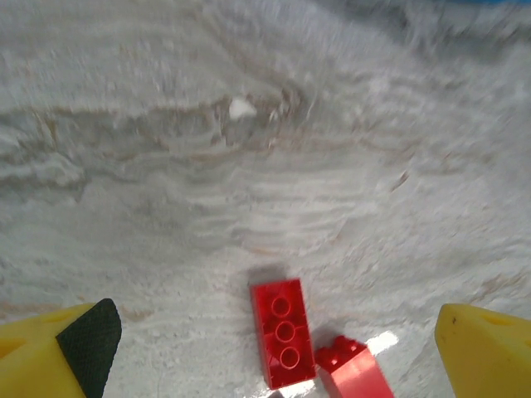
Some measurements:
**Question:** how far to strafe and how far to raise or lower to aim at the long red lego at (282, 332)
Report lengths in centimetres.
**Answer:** right: 0.6 / down: 9.9

